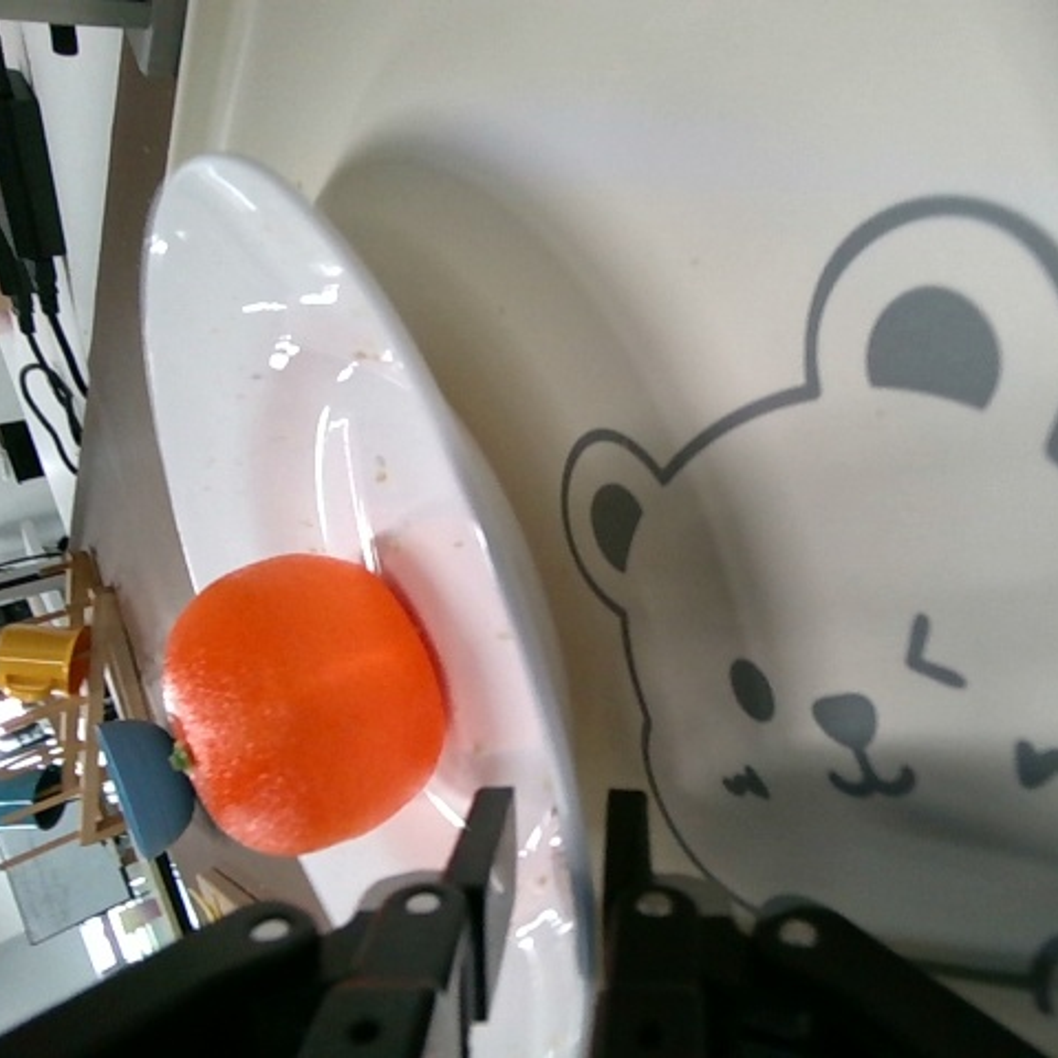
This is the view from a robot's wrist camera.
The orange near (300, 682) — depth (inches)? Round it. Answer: I'd say 8 in.
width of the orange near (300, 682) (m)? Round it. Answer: The orange near (300, 682): about 0.06 m.
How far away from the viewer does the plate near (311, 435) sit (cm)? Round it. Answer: That's 24 cm.
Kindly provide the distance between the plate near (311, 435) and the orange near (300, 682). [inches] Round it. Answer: It's about 3 in.
